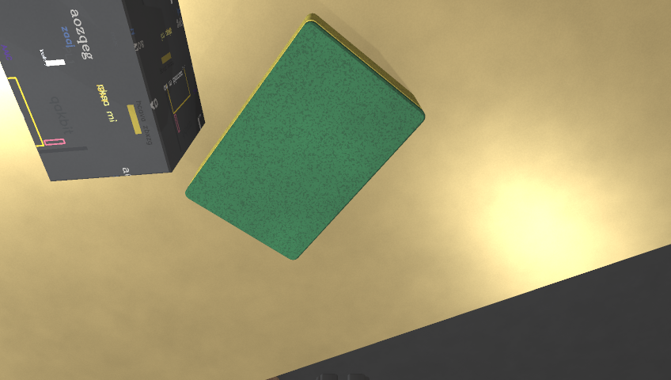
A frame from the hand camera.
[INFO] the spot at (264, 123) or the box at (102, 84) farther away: the spot at (264, 123)
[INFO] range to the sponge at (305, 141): 0.225 m
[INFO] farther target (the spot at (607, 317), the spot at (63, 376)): the spot at (607, 317)
